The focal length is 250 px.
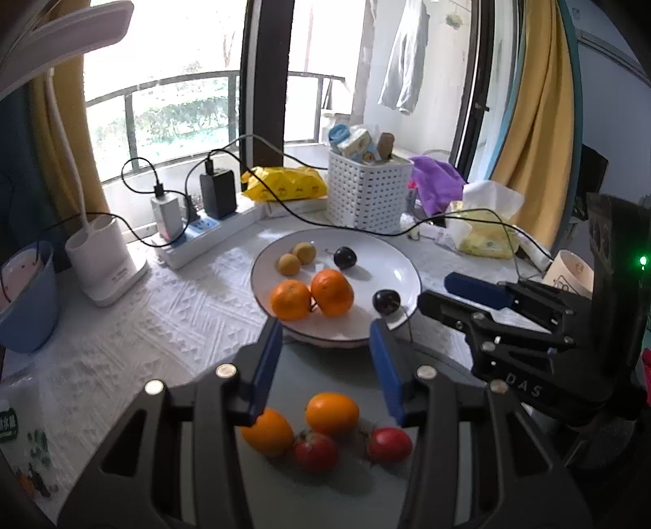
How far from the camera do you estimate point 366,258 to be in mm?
310

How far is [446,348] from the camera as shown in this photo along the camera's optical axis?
0.218m

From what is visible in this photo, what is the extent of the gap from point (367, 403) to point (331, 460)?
2.54 inches

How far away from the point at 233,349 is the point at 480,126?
1.086 m

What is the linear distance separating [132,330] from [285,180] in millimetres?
302

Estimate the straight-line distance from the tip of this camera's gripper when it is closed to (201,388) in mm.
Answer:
75

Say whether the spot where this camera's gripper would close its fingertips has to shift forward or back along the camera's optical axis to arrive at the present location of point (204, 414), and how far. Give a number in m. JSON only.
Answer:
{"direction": "back", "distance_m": 0.074}

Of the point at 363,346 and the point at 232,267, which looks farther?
the point at 232,267

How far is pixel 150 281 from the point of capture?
258mm

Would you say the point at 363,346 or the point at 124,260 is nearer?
the point at 363,346

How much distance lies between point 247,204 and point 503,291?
0.360m

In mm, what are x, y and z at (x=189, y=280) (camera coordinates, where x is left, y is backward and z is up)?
(161, -271, -22)

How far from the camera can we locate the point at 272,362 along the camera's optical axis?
0.307 ft

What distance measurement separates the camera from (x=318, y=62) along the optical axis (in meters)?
1.645

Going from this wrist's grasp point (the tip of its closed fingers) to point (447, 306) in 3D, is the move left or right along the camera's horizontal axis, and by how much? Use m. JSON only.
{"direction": "right", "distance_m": 0.080}

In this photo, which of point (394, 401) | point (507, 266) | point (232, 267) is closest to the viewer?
point (394, 401)

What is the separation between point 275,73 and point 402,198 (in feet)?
0.996

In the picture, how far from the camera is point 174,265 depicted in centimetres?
27.9

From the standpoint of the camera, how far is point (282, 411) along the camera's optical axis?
0.541 ft

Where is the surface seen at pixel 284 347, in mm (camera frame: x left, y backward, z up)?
(35, -212, -76)

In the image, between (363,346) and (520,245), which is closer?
(363,346)

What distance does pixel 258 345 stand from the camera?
0.094 metres

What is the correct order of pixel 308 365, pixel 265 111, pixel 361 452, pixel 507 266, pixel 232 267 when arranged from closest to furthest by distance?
pixel 361 452 < pixel 308 365 < pixel 232 267 < pixel 507 266 < pixel 265 111

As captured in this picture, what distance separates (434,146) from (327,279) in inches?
84.42

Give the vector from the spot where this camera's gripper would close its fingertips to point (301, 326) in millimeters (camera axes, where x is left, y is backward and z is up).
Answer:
(20, -88, -23)

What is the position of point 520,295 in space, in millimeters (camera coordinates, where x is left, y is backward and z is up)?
(-147, -142, -24)

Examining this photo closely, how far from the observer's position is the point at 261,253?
0.893 feet
